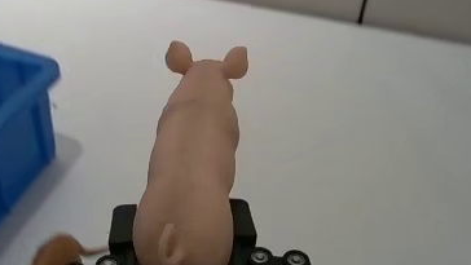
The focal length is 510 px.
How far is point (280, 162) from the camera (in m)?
0.352
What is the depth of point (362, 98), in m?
0.409
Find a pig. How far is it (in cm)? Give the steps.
Location: (184, 230)
Edge pixels: (148, 174), (233, 181)
Size in pixels = √((233 - 148)² + (181 - 174)²) = 85 px
Real size ≈ 2.7 cm
Distance = focal length · real size / size in pixels = 510 · 2.7 / 85 = 16.2 cm
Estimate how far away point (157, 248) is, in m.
0.148
